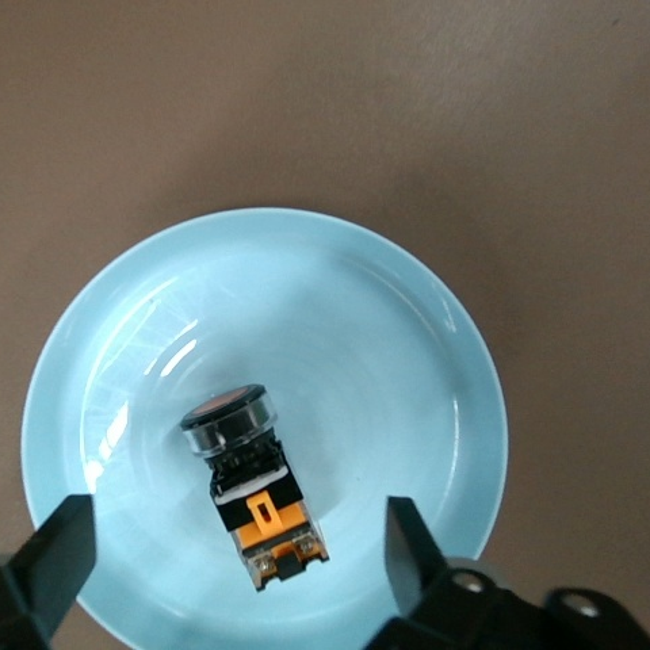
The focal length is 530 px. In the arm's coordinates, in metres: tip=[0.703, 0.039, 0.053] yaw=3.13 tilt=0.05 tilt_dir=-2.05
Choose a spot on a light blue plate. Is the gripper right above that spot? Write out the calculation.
Light blue plate: pixel (298, 304)
Going straight down, the gripper lands at: (243, 505)
Gap right in the picture: about 0.022 m
Gap up in the picture: about 0.070 m
Picture right, in the arm's axes = (cos(yaw), sin(yaw)) = (cos(3.13), sin(3.13)) = (-1.000, 0.012)
Picture up, in the arm's axes = (-sin(yaw), cos(yaw)) = (-0.012, -1.000)
Move = gap right * picture right + gap up * picture up = 0.022 * (-1.000, 0.012) + 0.070 * (-0.012, -1.000) = (-0.023, -0.070) m
Target = tip + move = (0.703, 0.039) + (-0.023, -0.070) = (0.680, -0.031) m
Distance to move = sqrt((-0.023)^2 + (-0.070)^2) = 0.074 m
Lined up (within 0.02 m)? 0.074 >= 0.02, so no
